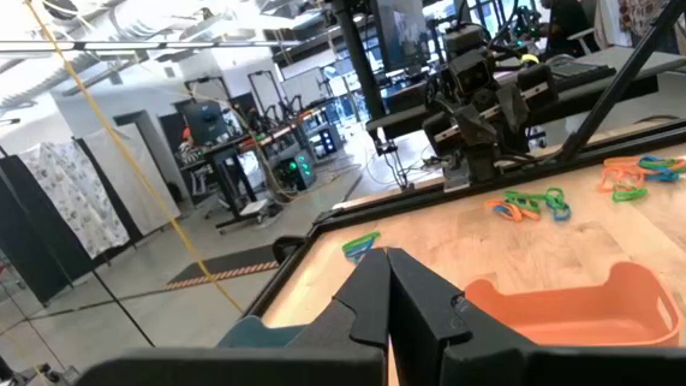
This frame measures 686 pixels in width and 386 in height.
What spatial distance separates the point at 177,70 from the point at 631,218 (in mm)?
5935

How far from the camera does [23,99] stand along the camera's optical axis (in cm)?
504.5

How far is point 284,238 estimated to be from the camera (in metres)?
0.798

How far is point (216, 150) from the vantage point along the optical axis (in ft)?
15.166

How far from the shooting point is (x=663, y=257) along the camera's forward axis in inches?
15.18

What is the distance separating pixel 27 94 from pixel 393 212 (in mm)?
6039

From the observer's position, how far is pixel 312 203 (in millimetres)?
4486

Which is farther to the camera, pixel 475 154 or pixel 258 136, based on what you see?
pixel 258 136

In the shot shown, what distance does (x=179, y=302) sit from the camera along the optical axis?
10.669 ft

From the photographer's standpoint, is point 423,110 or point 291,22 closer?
point 423,110

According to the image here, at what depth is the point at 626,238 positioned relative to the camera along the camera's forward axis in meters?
0.438

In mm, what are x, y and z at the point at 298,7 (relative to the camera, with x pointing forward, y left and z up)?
(5457, 614, 2562)

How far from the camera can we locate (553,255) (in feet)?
1.516

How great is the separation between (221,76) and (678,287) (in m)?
5.854

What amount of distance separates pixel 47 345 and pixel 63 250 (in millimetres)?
2257

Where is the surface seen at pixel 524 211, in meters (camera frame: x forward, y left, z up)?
(0.582, -0.276, -0.027)

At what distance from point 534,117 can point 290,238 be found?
677mm

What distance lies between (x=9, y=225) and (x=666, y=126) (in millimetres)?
5992

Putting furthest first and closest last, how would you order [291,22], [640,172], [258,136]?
[291,22]
[258,136]
[640,172]

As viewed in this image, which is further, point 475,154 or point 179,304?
point 179,304

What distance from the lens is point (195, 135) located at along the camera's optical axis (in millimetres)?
4861

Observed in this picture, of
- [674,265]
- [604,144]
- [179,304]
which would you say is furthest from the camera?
[179,304]

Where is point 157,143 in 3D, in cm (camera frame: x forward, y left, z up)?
(547.6, 256.4, 68.1)
